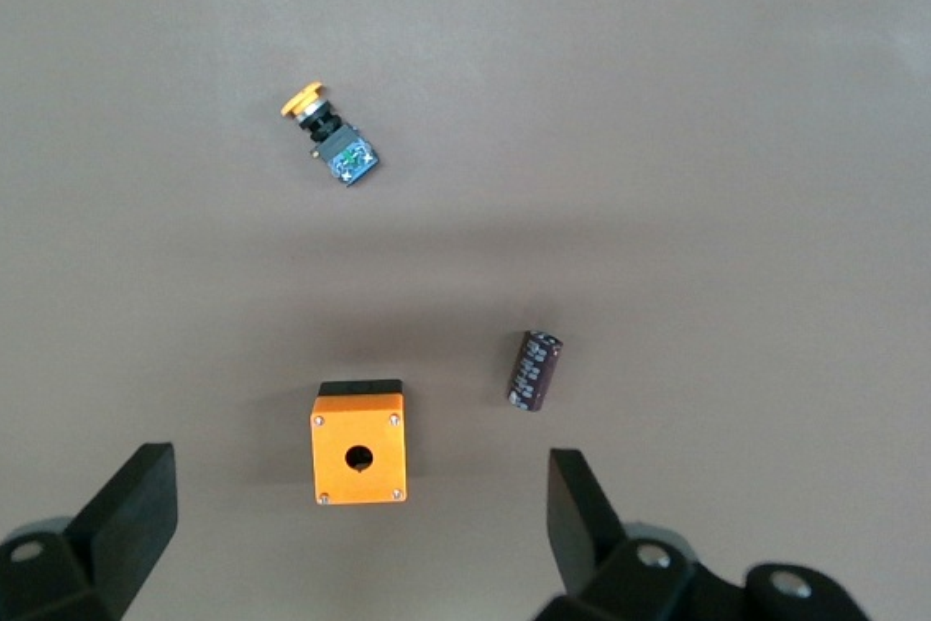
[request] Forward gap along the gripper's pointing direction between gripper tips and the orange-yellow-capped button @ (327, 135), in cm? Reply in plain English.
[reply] Along the tool axis, the orange-yellow-capped button @ (327, 135) sits beyond the tool tip by 33.9cm.
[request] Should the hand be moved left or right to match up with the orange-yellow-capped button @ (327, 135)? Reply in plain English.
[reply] From the hand's current position, the orange-yellow-capped button @ (327, 135) is to the left.
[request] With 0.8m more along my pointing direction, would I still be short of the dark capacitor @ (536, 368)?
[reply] nope
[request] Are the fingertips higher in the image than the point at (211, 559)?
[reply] Yep.
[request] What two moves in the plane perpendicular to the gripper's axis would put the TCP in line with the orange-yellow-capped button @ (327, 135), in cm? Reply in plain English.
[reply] In the gripper's frame, pointing the fingers straight at the orange-yellow-capped button @ (327, 135) calls for a shift of 4.9cm to the left and 9.6cm up.
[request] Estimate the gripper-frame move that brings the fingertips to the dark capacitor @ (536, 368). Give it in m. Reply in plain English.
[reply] The hand-frame displacement from the fingertips to the dark capacitor @ (536, 368) is 0.119m to the right, 0.094m down and 0.352m forward.
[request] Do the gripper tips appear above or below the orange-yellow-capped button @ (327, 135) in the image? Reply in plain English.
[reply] In the image, the gripper tips are below the orange-yellow-capped button @ (327, 135).
